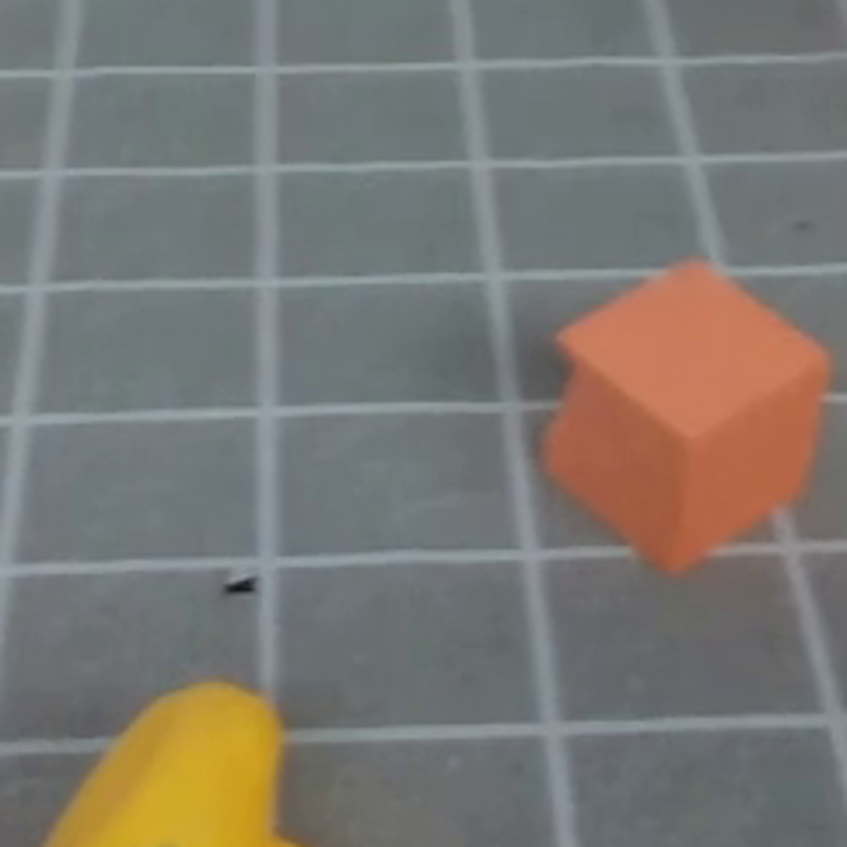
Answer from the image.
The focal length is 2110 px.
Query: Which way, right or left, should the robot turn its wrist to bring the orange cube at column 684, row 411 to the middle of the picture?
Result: Right.
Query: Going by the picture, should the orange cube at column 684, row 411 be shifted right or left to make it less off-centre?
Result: Left.
